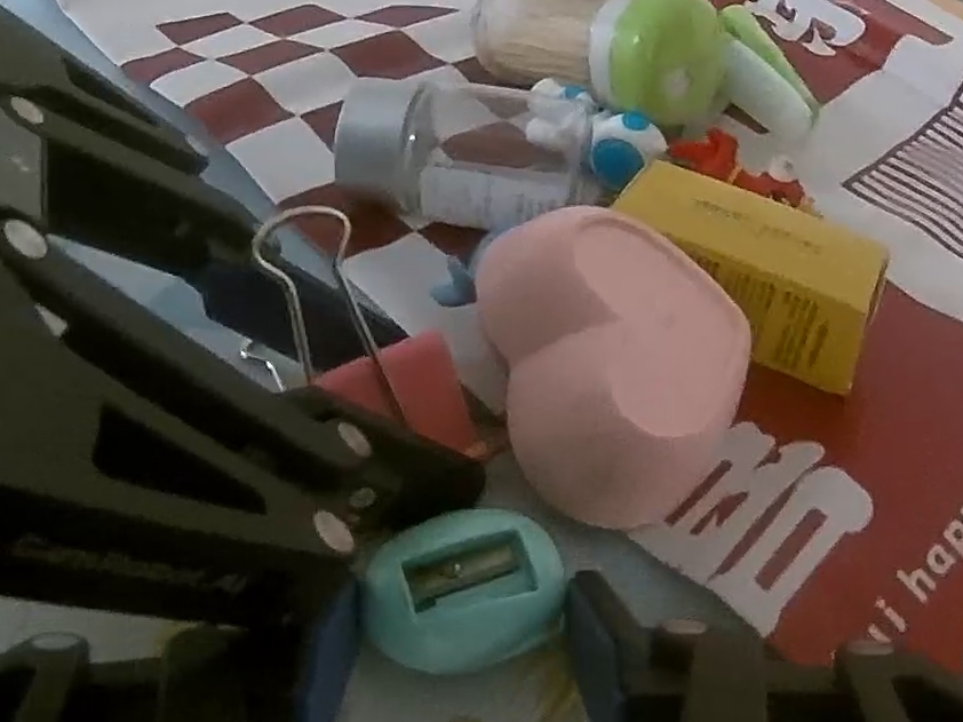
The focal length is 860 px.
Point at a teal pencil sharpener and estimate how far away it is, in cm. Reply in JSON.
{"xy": [468, 589], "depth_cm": 13.6}
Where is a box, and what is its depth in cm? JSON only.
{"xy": [804, 279], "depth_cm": 19.4}
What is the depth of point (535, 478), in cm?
18.0
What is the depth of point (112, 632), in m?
0.16
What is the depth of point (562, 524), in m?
0.19
